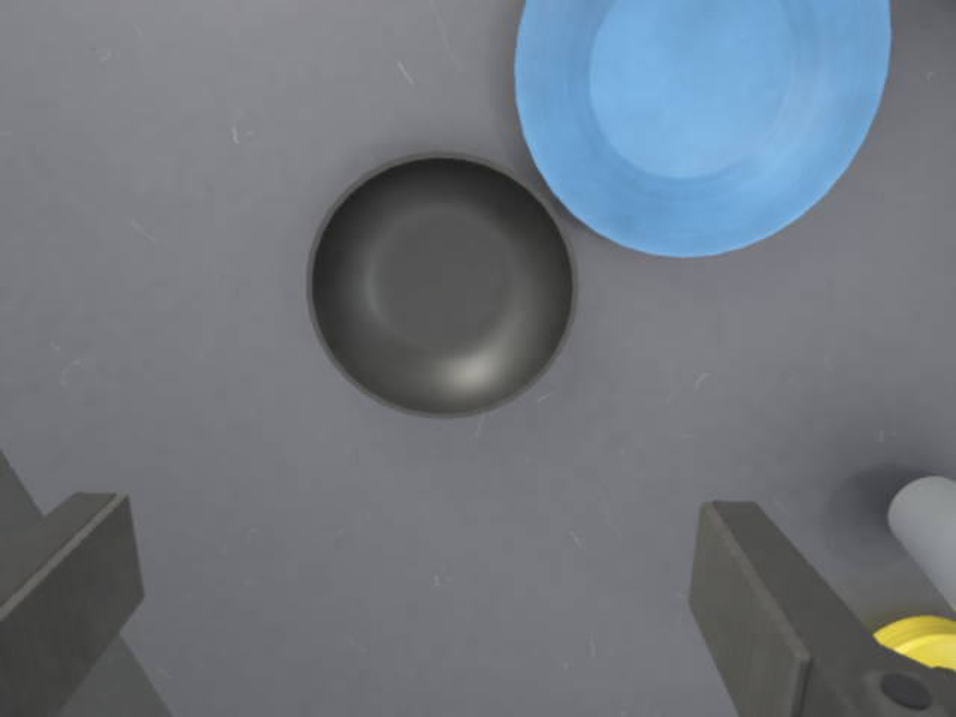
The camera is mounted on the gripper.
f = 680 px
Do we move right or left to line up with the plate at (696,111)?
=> right
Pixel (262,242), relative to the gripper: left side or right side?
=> left
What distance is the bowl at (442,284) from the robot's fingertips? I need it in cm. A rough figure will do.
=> 26
